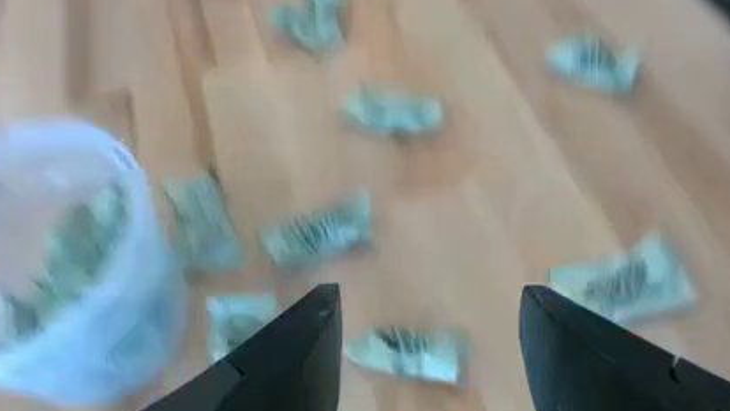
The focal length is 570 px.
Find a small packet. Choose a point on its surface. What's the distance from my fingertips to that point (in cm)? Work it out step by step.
Where the fingertips would meet: pixel (433, 310), depth ~ 11.0 cm
Small packet: pixel (404, 353), depth ~ 24.4 cm
Forward = object depth - fingertip depth = 24.4 - 11.0 = 13.4 cm
Right of the fingertips ~ 0.0 cm
Down from the fingertips ~ 4.2 cm
Straight-line distance = sqrt(forward**2 + right**2 + down**2) = sqrt(13.4**2 + 0.0**2 + 4.2**2) = 14.0 cm
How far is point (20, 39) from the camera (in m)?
0.404
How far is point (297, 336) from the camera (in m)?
0.082
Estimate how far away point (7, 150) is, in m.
0.232
